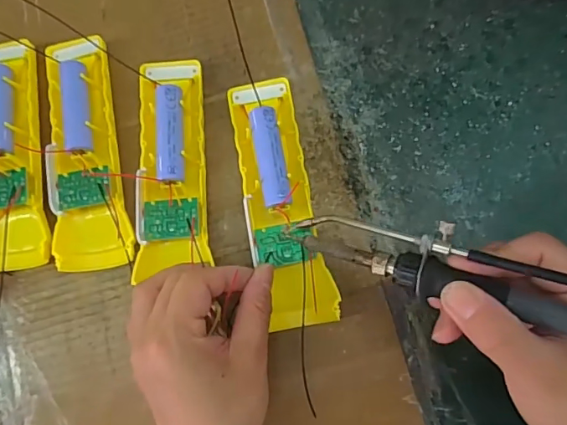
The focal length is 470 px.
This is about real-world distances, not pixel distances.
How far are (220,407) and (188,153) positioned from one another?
16.2cm

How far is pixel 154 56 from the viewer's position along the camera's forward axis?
0.332 metres

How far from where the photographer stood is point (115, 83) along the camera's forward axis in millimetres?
330

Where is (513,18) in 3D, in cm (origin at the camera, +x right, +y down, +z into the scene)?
(15.2, -12.8, 31.0)

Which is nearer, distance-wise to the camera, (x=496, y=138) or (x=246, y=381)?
(x=246, y=381)

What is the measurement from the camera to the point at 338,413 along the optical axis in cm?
29.2

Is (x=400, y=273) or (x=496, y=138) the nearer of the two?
(x=400, y=273)

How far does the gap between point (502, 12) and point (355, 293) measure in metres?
0.210

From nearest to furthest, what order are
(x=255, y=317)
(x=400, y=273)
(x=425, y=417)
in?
(x=400, y=273)
(x=255, y=317)
(x=425, y=417)

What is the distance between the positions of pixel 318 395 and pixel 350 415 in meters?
0.023

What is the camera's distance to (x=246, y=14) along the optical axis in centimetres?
32.7

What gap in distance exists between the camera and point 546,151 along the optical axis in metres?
0.302

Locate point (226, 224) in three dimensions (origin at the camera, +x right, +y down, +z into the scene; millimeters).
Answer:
(-39, 8, 317)

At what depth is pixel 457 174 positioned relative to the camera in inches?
12.20

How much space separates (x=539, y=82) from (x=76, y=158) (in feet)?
0.997

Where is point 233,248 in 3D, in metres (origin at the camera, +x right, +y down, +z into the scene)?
(-0.034, 0.025, 0.316)

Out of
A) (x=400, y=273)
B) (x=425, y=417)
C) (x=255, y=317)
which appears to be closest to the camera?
(x=400, y=273)

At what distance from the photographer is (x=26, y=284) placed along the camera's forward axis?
32.4 centimetres

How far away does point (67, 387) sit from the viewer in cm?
30.9

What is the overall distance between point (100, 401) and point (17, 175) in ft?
0.516

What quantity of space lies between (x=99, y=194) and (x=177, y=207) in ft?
0.173

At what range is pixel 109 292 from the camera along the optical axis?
0.315m

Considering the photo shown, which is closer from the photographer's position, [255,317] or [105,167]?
[255,317]
